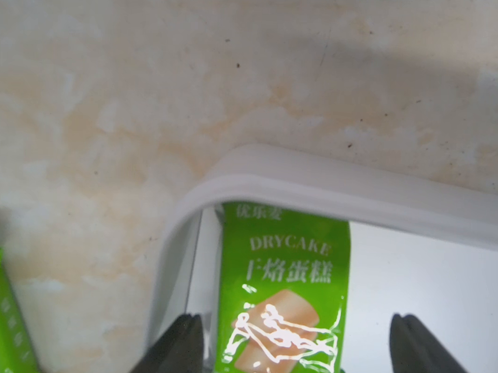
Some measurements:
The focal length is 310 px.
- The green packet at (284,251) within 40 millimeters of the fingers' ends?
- yep
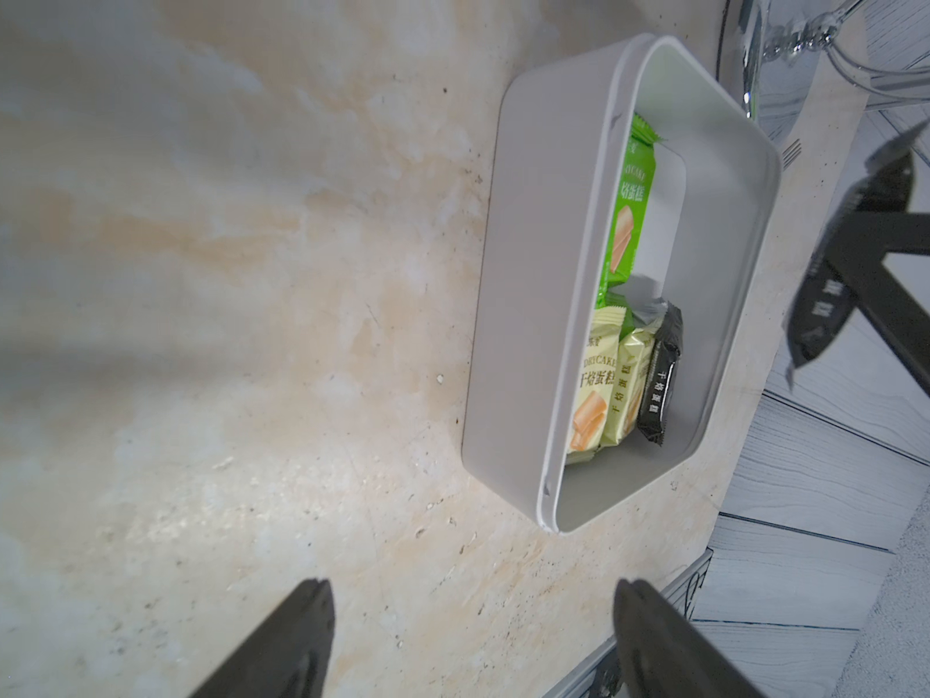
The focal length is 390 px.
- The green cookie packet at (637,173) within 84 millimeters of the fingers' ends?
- nope
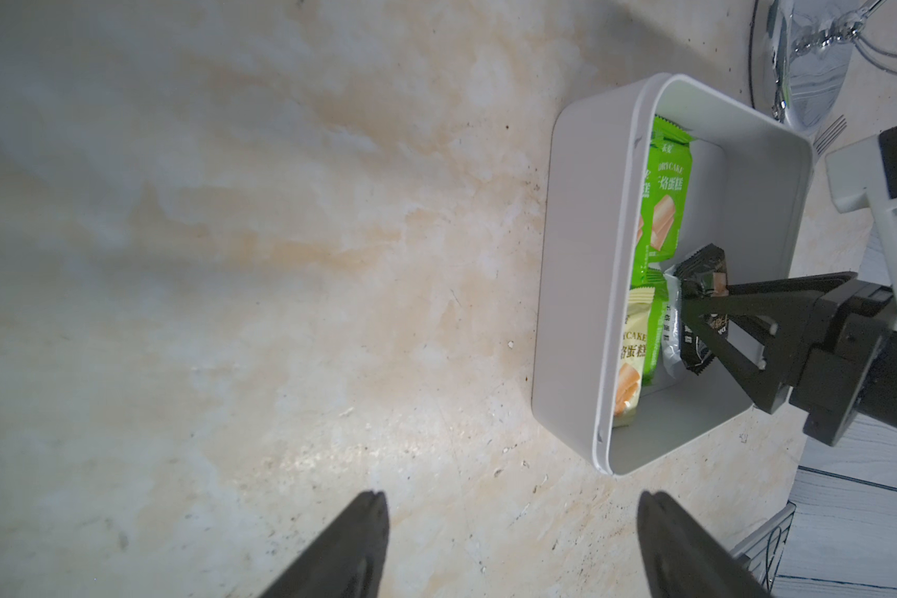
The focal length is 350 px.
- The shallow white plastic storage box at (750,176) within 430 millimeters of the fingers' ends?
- yep
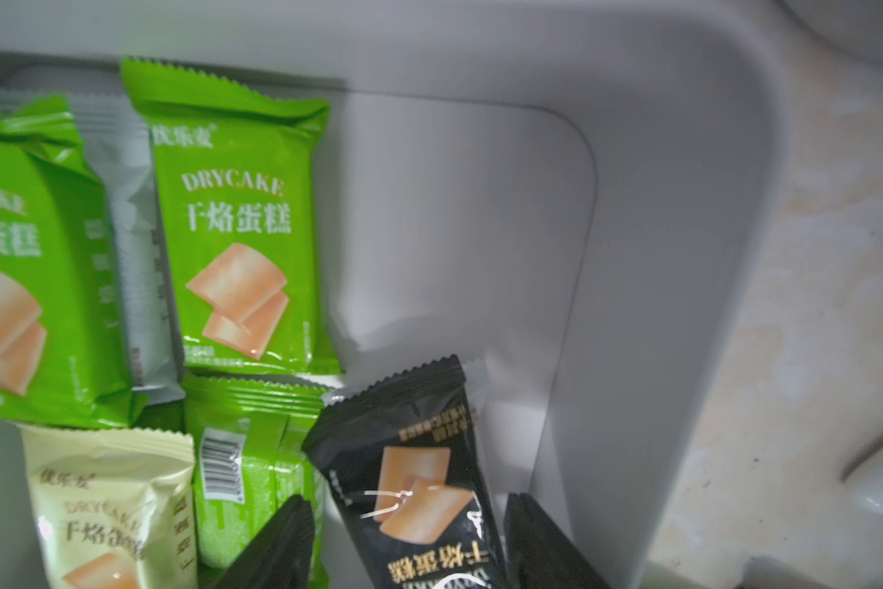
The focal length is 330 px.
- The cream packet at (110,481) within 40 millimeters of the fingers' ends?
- nope
